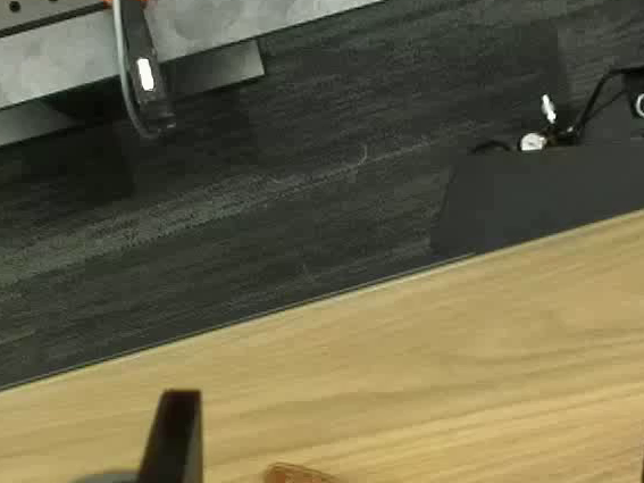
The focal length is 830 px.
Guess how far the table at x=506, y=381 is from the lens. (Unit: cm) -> 53.0 centimetres
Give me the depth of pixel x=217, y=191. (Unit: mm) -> 1525 millimetres
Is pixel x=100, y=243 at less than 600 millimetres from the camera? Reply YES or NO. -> NO
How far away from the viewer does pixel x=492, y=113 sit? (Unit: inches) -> 62.9 inches
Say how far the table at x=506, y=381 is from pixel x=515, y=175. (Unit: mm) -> 747 millimetres
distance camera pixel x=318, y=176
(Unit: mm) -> 1549 millimetres
